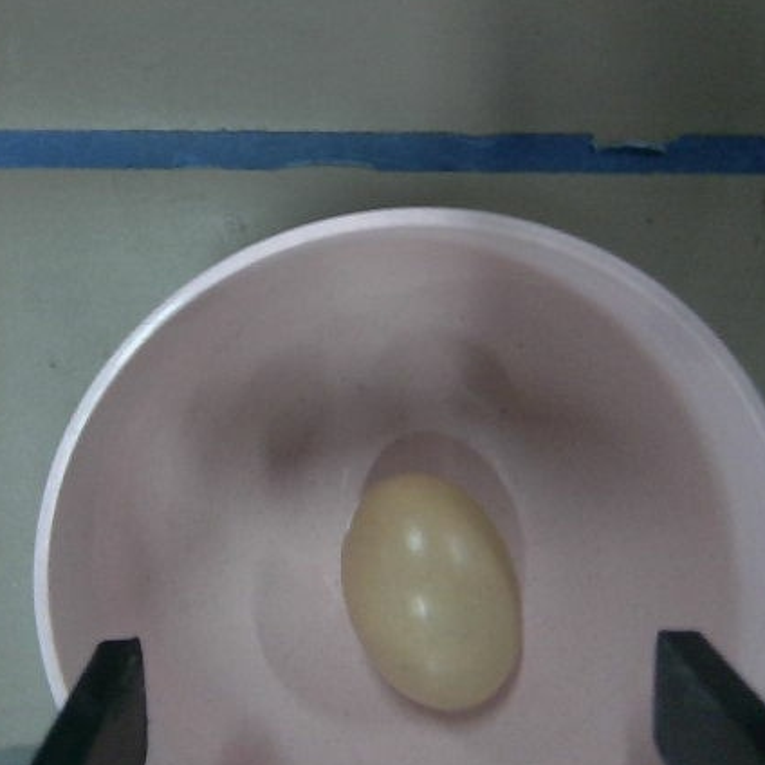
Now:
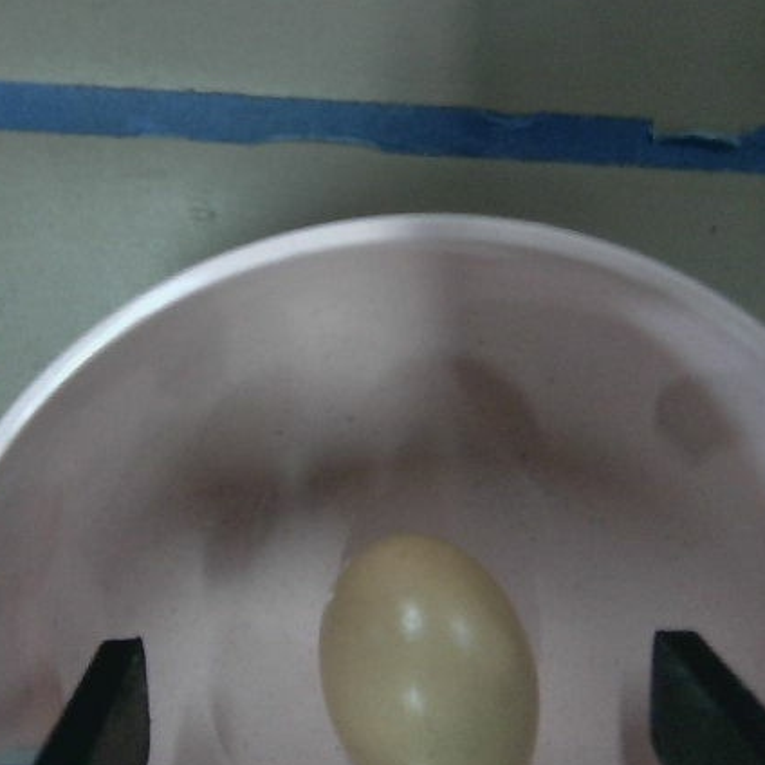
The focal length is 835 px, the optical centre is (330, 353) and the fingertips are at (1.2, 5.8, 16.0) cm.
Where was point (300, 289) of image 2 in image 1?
[315, 277]
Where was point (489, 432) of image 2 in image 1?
[474, 390]
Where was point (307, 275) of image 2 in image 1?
[320, 264]
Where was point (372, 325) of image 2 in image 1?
[374, 305]
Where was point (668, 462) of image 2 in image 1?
[617, 412]
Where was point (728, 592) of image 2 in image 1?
[669, 515]
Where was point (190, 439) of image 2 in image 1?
[232, 406]
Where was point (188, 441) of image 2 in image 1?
[230, 408]
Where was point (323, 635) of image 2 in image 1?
[345, 560]
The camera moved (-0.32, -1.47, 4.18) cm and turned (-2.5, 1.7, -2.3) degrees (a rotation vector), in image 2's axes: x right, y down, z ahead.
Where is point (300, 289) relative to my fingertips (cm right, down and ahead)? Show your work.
Match in image 1: (315, 277)
Lens distortion: small
Corrected for the turn = (315, 277) rotated by (2.5, -1.7, 2.3) degrees = (294, 239)
Shift in y = 239 − 289 = -50 px
Pixels from centre = 239 − 353 = -114 px
Depth = (focal length × move down − pixels from centre × move ahead) ÷ shift = (835 × (-1.47) − (-114) × 4.18) ÷ (-50) = (-1227.45 − (-476.52)) ÷ (-50) = -750.93 ÷ (-50) = 15.0 cm
Right of the camera = (x − centre x) × depth ÷ focal length = (300 − 330) × 15.0 ÷ 835 = -0.5 cm
Down from the camera = (y − centre y) × depth ÷ focal length = (289 − 353) × 15.0 ÷ 835 = -1.1 cm
Offset = (right, down, depth) − fingertips = (-0.5, -1.1, 15.0) − (1.2, 5.8, 16.0) = (-1.7, -6.9, -1.0) cm
If I closed now, would that point be between the fingertips? no
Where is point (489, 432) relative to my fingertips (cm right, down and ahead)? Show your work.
Match in image 1: (474, 390)
Lens distortion: small
Corrected for the turn = (474, 390) rotated by (2.5, -1.7, 2.3) degrees = (448, 359)
Shift in y = 359 − 432 = -73 px
Pixels from centre = 359 − 353 = 6 px
Depth = (focal length × move down − pixels from centre × move ahead) ÷ shift = (835 × (-1.47) − 6 × 4.18) ÷ (-73) = (-1227.45 − 25.08) ÷ (-73) = -1252.53 ÷ (-73) = 17.2 cm
Right of the camera = (x − centre x) × depth ÷ focal length = (489 − 330) × 17.2 ÷ 835 = 3.3 cm
Down from the camera = (y − centre y) × depth ÷ focal length = (432 − 353) × 17.2 ÷ 835 = 1.6 cm
Offset = (right, down, depth) − fingertips = (3.3, 1.6, 17.2) − (1.2, 5.8, 16.0) = (2.1, -4.2, 1.2) cm
If I closed now, would that point be between the fingertips? no
